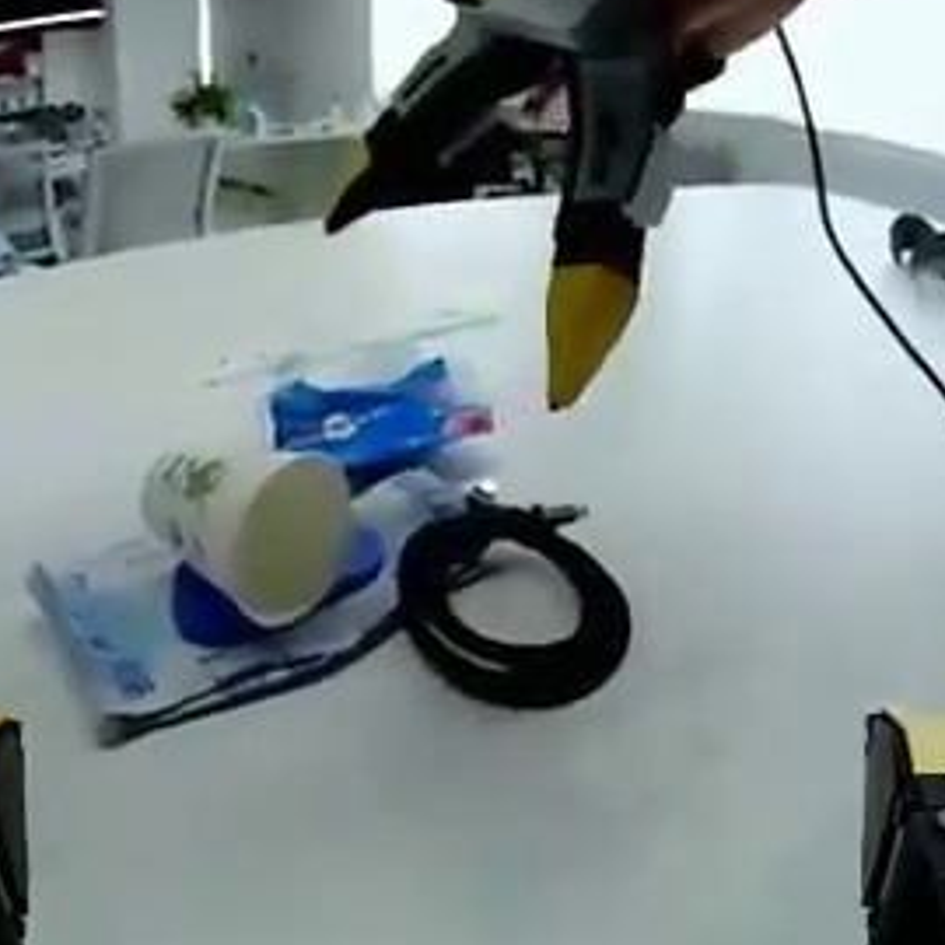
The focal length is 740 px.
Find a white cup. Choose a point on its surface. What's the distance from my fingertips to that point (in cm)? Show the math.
Where the fingertips would meet: pixel (405, 700), depth ≈ 12.4 cm
White cup: pixel (253, 516), depth ≈ 29.0 cm
Ahead = object depth - fingertip depth = 29.0 - 12.4 = 16.6 cm
Right of the fingertips ≈ -6.4 cm
Down from the fingertips ≈ -1.0 cm
Distance = √(ahead² + right² + down²) = √(16.6² + (-6.4)² + (-1.0)²) = 17.8 cm
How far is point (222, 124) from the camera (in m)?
3.480
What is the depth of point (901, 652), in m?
0.282
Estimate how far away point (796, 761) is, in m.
0.238
